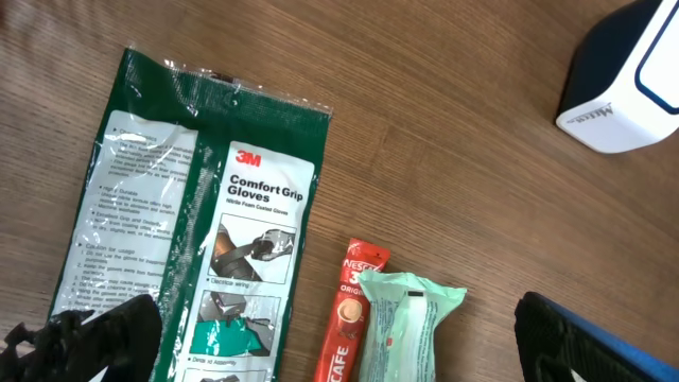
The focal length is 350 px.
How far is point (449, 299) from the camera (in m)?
0.241
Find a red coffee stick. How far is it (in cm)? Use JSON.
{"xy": [366, 256], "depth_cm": 25.2}
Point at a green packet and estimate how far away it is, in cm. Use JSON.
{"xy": [204, 171], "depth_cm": 21.2}
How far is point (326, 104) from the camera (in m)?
0.257
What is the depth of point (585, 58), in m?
0.329
